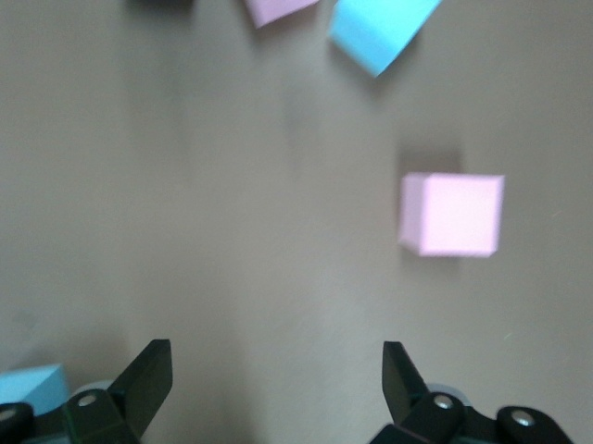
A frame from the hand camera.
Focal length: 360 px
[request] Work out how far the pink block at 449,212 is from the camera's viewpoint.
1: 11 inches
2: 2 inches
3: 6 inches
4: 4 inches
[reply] 1: 11 inches
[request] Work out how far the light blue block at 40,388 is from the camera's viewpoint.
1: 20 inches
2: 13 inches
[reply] 2: 13 inches
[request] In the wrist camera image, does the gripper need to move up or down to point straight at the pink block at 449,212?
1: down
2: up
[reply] 2: up
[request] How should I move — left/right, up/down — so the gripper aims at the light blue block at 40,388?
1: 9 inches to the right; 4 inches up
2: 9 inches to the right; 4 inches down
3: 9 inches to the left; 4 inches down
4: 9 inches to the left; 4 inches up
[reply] 3: 9 inches to the left; 4 inches down
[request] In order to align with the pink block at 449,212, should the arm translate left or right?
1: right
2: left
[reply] 1: right
